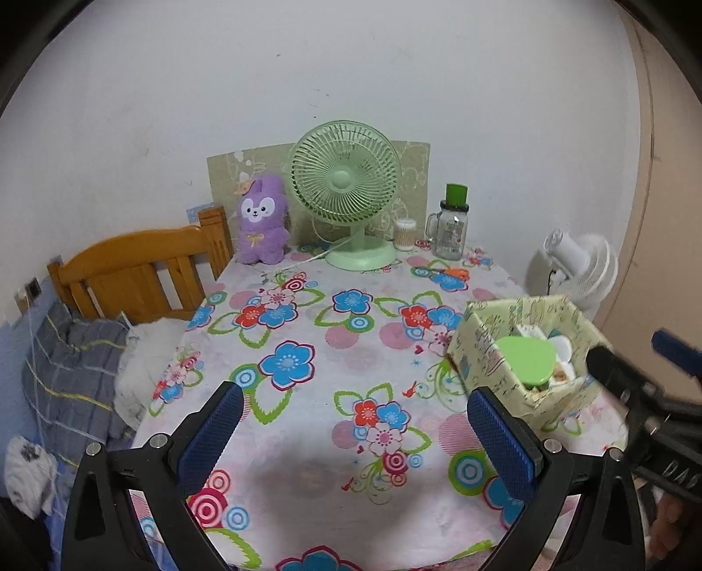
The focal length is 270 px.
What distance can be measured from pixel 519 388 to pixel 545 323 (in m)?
0.211

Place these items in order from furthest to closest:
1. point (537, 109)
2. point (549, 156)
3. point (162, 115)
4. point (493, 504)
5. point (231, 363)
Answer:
point (549, 156), point (537, 109), point (162, 115), point (231, 363), point (493, 504)

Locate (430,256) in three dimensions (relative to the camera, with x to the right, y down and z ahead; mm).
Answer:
(194, -128, 660)

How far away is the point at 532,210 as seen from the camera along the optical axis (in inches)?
28.33

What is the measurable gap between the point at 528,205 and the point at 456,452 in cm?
81.6

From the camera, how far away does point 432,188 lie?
0.678 meters

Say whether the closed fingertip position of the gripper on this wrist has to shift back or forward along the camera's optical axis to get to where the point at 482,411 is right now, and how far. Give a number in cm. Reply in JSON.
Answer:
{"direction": "back", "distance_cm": 3.6}

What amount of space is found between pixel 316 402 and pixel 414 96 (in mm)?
720

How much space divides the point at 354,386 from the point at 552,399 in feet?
0.796

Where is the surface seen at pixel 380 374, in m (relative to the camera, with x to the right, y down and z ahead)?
(0.036, 0.093, 0.361)

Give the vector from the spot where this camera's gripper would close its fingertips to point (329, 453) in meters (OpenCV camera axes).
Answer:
(-0.026, 0.127, 0.137)

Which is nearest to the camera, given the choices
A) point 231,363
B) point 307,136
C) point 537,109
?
point 231,363

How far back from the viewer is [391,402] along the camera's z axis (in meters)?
0.323

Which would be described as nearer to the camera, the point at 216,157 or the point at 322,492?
the point at 322,492

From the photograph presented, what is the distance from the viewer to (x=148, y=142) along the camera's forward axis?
1.620ft

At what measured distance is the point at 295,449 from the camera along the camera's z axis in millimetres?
271

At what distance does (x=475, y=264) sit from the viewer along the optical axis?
63.0 centimetres

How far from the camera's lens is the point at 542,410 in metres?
0.203

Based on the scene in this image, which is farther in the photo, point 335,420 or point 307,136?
point 307,136

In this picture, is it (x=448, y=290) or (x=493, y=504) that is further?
(x=448, y=290)

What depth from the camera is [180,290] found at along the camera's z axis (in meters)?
0.745

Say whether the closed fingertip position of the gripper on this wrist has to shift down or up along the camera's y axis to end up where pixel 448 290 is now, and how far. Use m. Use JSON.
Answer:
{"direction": "up", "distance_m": 0.069}

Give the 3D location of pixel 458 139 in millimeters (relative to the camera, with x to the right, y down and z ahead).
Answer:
(286, -458, 596)

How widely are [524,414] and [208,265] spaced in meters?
0.831

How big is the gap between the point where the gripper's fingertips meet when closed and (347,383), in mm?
230

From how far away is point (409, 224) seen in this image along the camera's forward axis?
65.6 centimetres

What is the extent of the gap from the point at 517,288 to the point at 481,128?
1.510 ft
